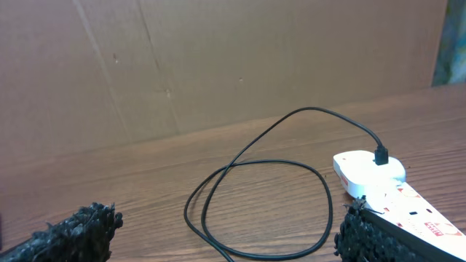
How far off is the white adapter at x=362, y=175 from the hand's fingertips? I need it in cm. Answer in JSON. -> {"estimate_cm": 25.6}
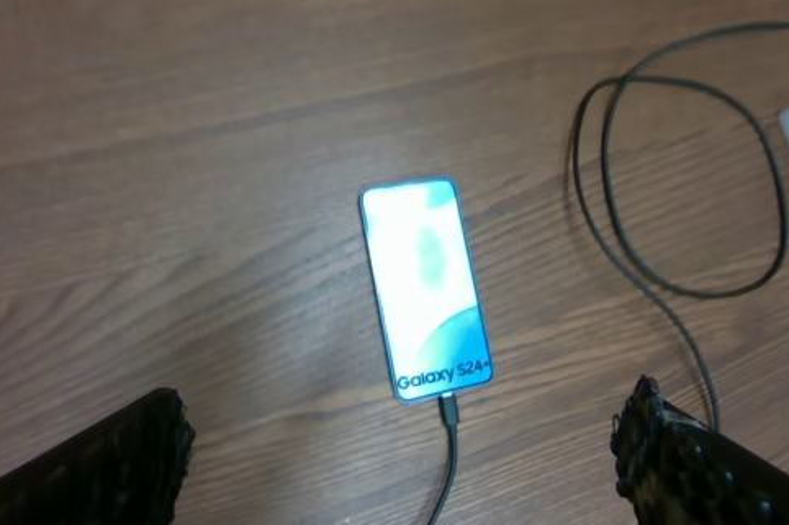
How far off is the phone at x=431, y=314 from the hand's fingertips? I need it in cm. Answer in JSON. -> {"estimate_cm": 29.9}
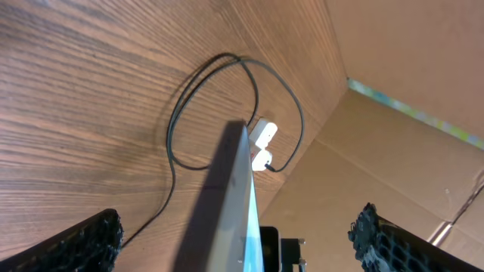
How far off is the white adapter at x=265, y=129 from the hand's fingertips? I need it in cm. Answer in JSON. -> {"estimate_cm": 43.7}
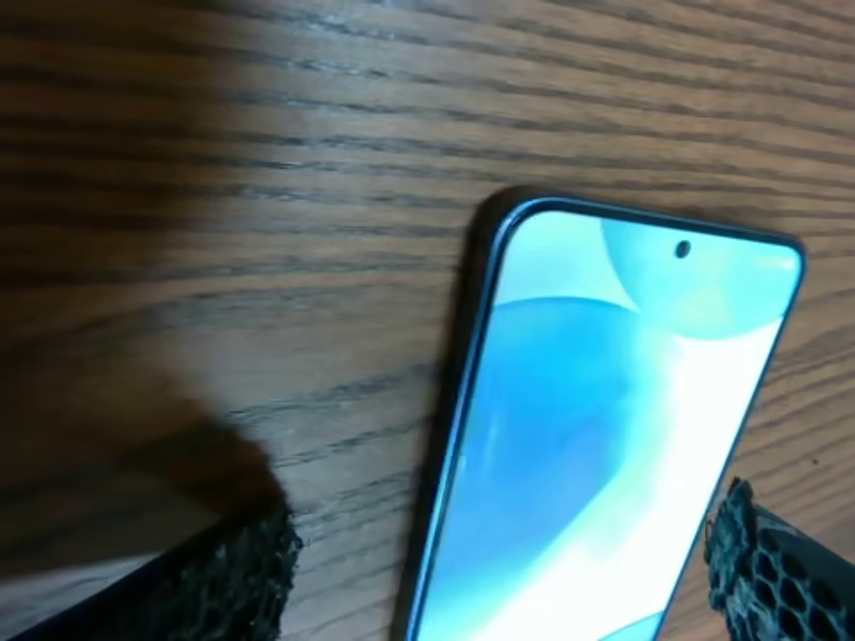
How far off is the phone at x=627, y=301 from the hand's fingertips? I need it in cm. Answer in JSON. -> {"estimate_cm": 4.4}
